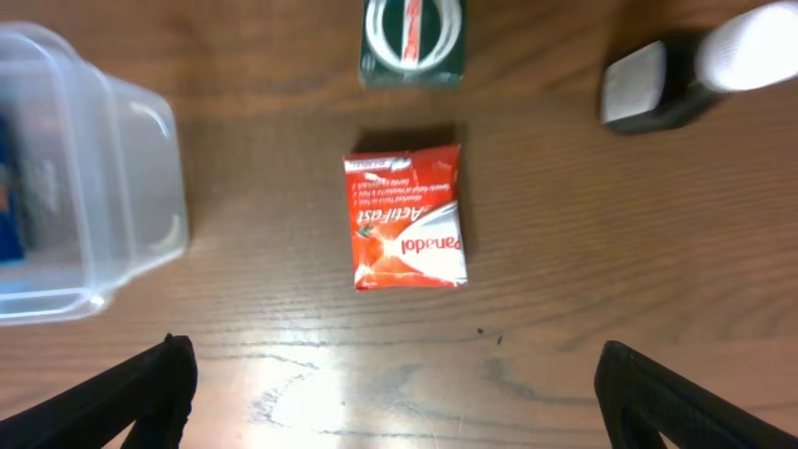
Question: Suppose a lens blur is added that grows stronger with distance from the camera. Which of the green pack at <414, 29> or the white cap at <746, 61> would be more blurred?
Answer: The green pack.

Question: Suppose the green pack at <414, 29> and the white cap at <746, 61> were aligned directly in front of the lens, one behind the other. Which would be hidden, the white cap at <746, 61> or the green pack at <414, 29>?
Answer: The green pack.

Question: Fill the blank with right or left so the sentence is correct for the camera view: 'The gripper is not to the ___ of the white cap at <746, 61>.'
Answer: Right.

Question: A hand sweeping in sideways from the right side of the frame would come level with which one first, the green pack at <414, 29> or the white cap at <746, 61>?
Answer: The white cap.

